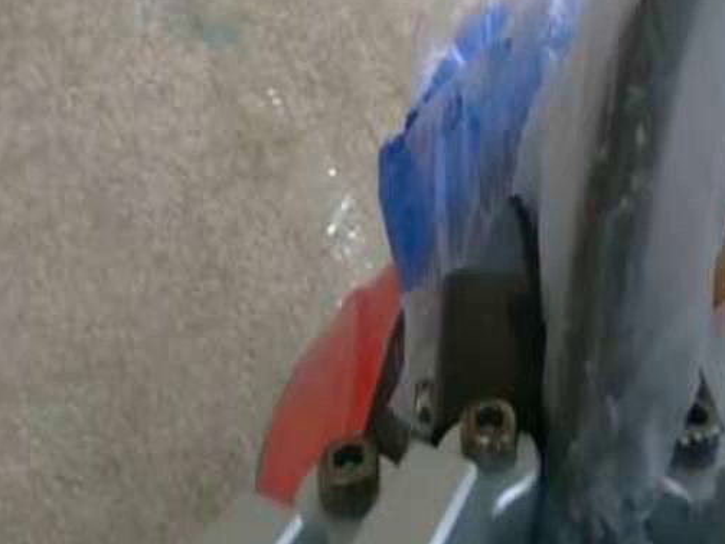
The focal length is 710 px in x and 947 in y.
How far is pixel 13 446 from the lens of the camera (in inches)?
14.75

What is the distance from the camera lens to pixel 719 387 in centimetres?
9.6

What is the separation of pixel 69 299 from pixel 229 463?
107 mm

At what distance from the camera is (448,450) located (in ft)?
0.31

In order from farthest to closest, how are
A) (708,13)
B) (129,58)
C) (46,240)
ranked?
1. (129,58)
2. (46,240)
3. (708,13)

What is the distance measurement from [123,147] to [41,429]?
12.8 centimetres

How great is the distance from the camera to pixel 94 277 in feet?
1.35

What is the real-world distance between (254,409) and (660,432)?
0.36 metres

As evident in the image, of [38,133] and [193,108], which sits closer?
[38,133]

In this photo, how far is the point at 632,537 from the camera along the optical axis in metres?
0.09

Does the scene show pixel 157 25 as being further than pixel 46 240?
Yes

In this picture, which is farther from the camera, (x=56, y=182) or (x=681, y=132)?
(x=56, y=182)

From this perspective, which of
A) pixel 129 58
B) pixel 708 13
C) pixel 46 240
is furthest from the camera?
pixel 129 58

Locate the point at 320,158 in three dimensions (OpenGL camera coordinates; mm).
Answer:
(-26, 59, -493)

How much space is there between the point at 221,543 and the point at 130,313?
34.9cm

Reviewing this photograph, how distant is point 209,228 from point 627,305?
0.38 meters

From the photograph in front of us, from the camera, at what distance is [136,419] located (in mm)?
400

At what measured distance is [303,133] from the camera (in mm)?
492

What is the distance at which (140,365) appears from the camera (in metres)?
0.41

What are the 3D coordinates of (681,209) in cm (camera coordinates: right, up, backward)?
(4.0, 0.6, -8.4)

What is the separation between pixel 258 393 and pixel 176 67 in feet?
0.54

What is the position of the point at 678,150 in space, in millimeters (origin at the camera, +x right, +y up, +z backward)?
(39, 11, -83)

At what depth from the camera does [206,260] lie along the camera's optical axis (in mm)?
440
